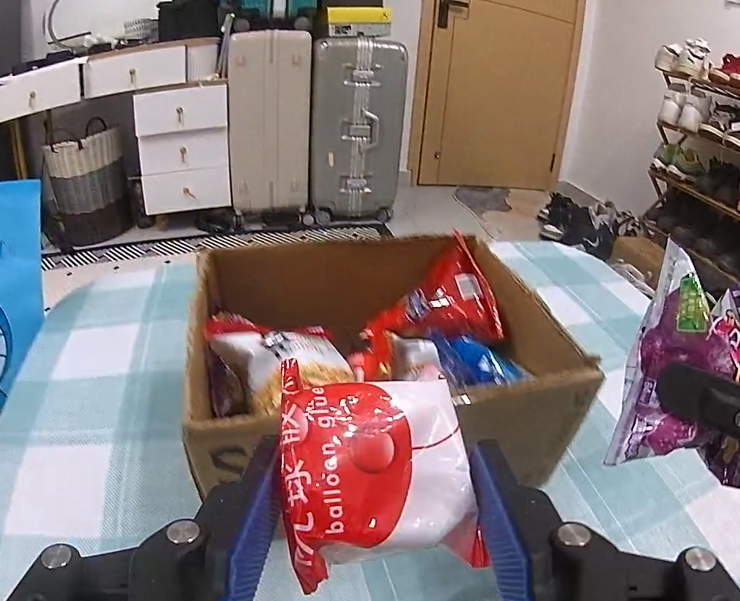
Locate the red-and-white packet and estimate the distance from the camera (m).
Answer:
[378, 465], 0.101 m

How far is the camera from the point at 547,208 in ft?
7.02

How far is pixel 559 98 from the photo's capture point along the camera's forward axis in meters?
2.42

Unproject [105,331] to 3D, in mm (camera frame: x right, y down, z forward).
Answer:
(-267, 27, 395)

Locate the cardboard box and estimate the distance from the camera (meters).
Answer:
[559, 408], 0.208 meters

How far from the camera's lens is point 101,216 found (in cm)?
158.7

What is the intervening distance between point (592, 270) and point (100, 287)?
645 millimetres

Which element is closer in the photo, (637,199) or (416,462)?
(416,462)

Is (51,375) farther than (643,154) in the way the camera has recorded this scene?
No

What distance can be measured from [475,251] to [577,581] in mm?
284

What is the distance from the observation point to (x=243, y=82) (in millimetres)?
1466

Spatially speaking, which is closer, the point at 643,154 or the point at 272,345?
the point at 272,345

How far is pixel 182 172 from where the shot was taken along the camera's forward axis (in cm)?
160.3

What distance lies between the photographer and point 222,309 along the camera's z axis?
312mm

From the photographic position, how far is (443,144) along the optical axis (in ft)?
7.77

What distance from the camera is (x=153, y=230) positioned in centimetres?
172.5

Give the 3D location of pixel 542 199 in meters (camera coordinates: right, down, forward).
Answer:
(1.026, -0.620, 2.500)

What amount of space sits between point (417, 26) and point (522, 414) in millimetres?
2324

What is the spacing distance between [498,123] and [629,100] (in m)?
0.81
